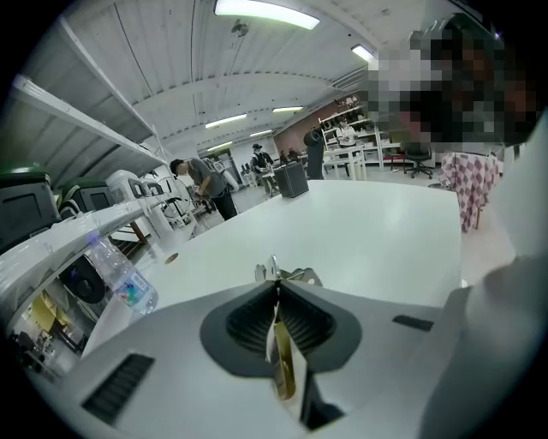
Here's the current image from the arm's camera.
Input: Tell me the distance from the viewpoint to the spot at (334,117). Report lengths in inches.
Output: Somewhere near 131.0 in.
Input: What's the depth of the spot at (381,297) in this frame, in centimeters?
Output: The depth is 10.8 cm.
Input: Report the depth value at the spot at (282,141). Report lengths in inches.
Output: The spot at (282,141) sits about 201.4 in away.
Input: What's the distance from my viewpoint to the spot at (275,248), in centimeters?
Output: The spot at (275,248) sits about 26.2 cm away.
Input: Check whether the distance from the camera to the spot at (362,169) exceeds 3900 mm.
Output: no
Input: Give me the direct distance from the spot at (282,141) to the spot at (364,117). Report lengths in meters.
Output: 3.337 m
